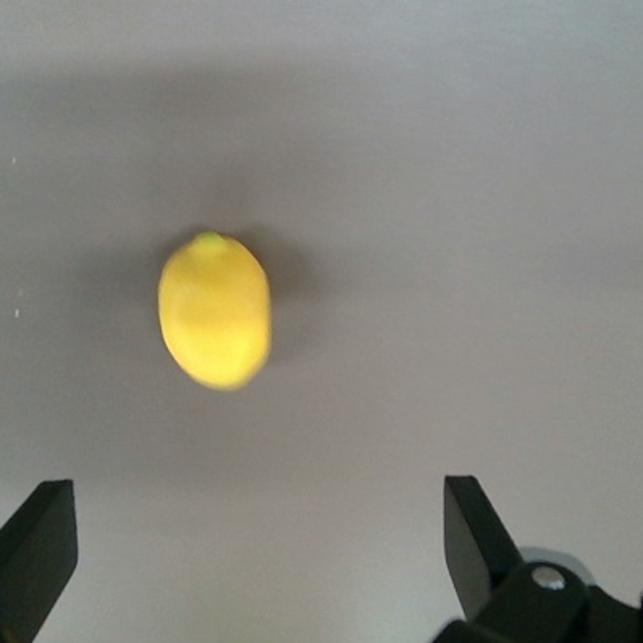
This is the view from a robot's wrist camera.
sideways move to the lemon located at <212, 291> = 34 mm left
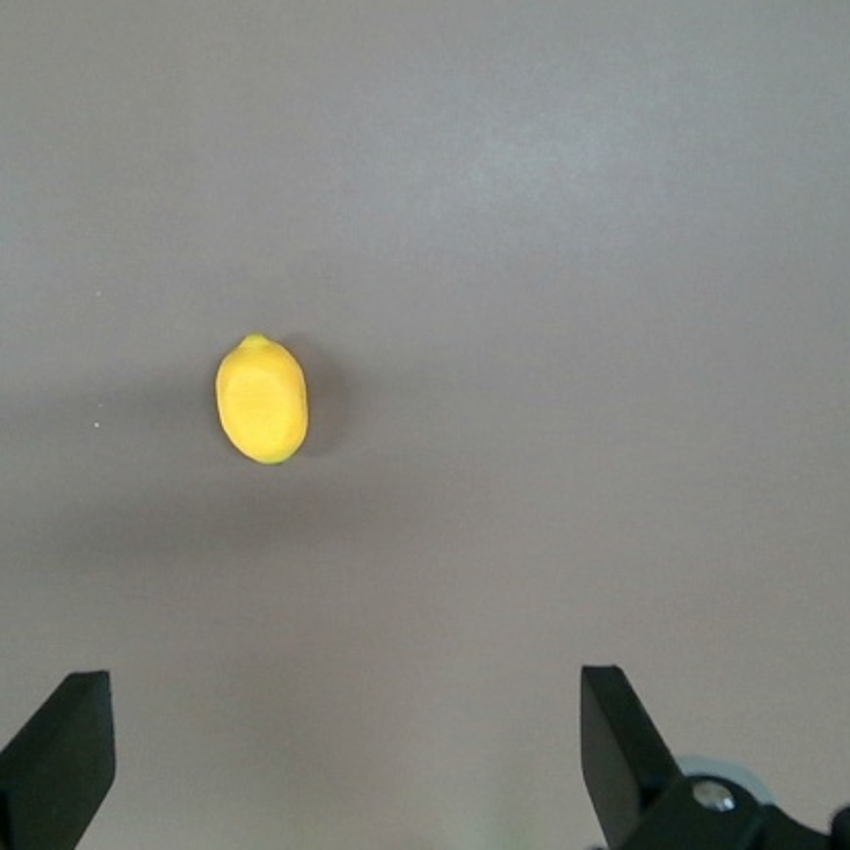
sideways move to the lemon located at <259, 378> = 80 mm left
